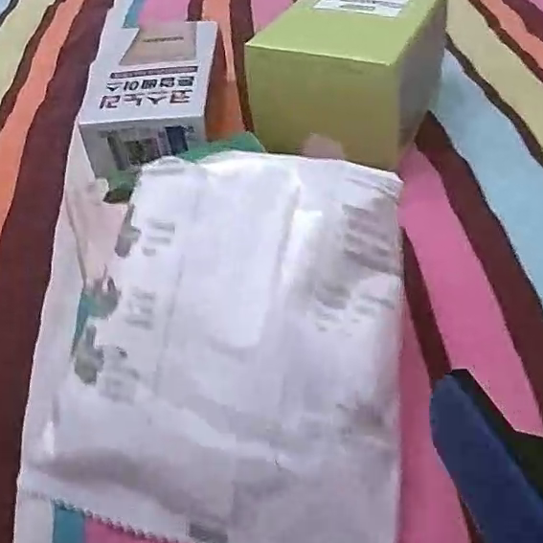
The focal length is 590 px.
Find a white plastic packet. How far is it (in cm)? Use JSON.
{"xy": [223, 414], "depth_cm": 11.9}
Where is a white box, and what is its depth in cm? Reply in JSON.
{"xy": [153, 81], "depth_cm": 22.3}
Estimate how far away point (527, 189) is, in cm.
19.4
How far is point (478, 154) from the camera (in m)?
0.211
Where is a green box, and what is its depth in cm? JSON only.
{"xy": [345, 68], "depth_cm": 18.7}
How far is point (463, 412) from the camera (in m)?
0.096
